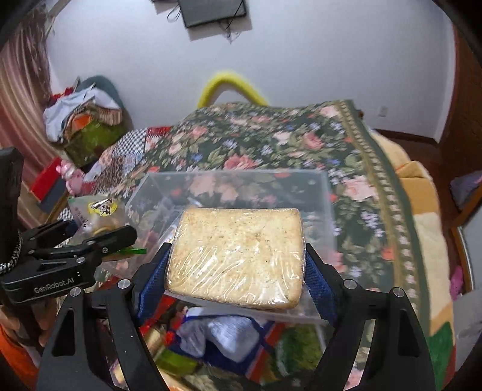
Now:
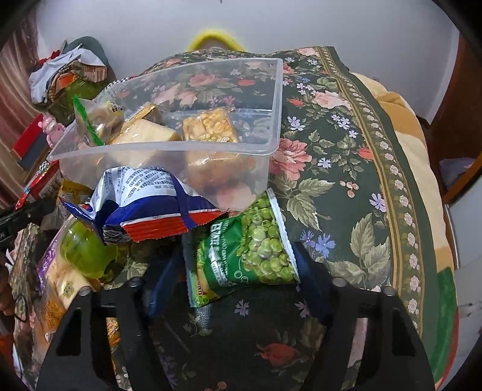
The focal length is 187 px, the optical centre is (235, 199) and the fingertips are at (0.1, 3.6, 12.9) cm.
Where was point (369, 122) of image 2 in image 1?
[392, 214]
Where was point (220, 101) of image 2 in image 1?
[262, 201]
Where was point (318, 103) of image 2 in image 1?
[349, 194]
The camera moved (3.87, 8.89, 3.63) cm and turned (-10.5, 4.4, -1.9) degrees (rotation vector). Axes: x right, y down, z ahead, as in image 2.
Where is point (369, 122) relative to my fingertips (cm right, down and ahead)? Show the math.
In image 1: (392, 214)
Lens distortion: too large to triangulate
Depth by eye ≈ 17.7 cm
Right of the camera ≈ 17.0 cm
Down from the camera ≈ -9.8 cm
From the fingertips = (right, down, depth) - fingertips = (17.0, -9.8, 17.7) - (0.1, 3.6, 12.9) = (16.9, -13.4, 4.8) cm
Between the fingers? no
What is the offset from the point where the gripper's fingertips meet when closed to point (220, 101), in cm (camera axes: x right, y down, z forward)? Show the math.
In image 1: (262, 201)
Lens distortion: too large to triangulate
Depth by eye ≈ 22.6 cm
Right of the camera ≈ -2.0 cm
Down from the camera ≈ -13.2 cm
From the fingertips = (right, down, depth) - fingertips = (-2.0, -13.2, 22.6) - (0.1, 3.6, 12.9) = (-2.1, -16.8, 9.7) cm
Between the fingers? no
